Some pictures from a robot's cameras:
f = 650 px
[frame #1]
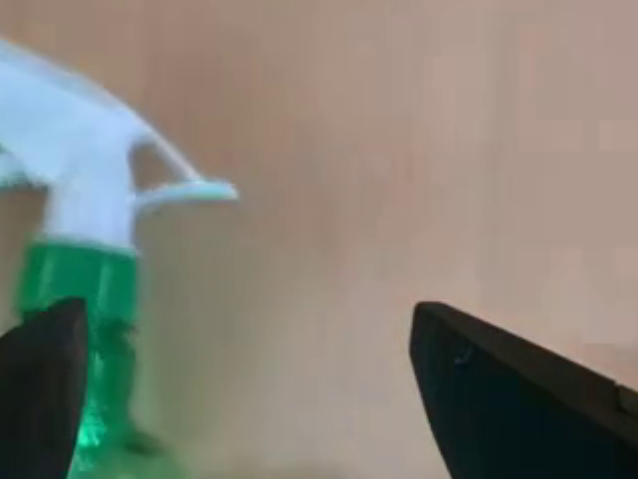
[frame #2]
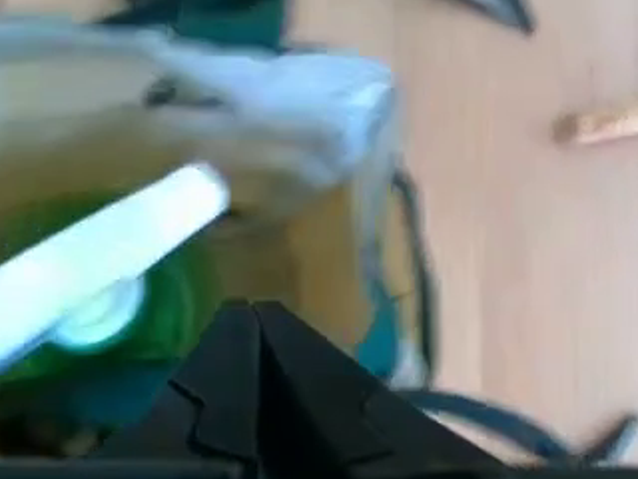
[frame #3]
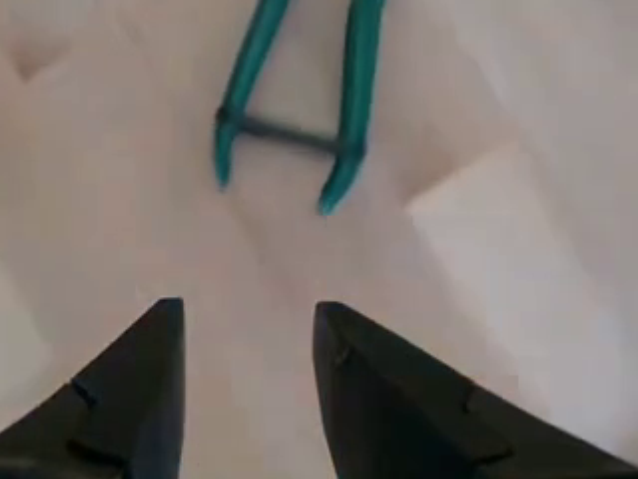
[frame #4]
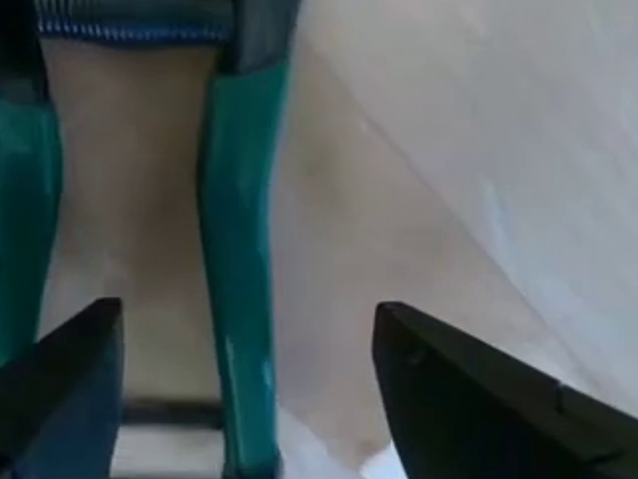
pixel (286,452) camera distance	124 mm
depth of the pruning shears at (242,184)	98 mm
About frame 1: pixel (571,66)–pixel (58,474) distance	162 mm
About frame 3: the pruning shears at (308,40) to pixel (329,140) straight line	36 mm
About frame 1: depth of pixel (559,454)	78 mm
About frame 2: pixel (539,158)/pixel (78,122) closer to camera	pixel (78,122)
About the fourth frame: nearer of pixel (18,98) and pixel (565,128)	pixel (18,98)
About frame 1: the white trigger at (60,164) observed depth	147 mm
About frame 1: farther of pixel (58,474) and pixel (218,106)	pixel (218,106)
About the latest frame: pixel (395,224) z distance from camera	110 mm
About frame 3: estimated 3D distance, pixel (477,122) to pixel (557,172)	32 mm
